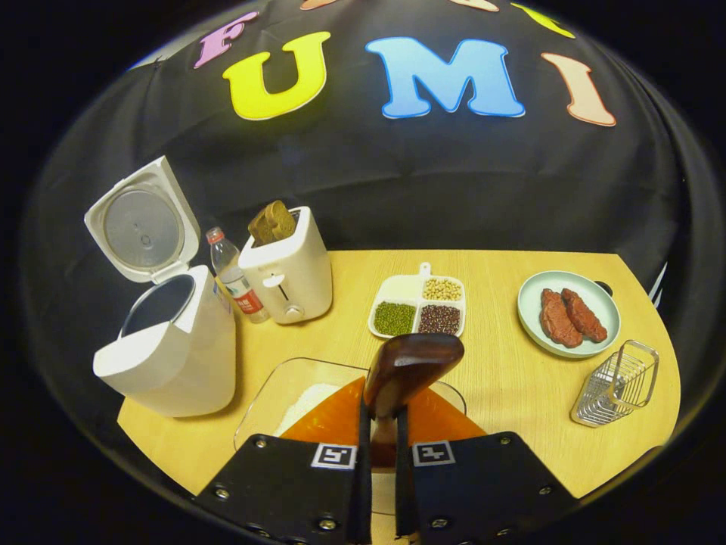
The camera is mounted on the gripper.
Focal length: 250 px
The table at x=500, y=378 sits 10.5 inches from the camera.
Of the wooden spoon at x=408, y=368 and pixel x=454, y=235, the one nearer the lens is the wooden spoon at x=408, y=368.
Looking through the camera, pixel x=274, y=357 is about 15.2 inches away.
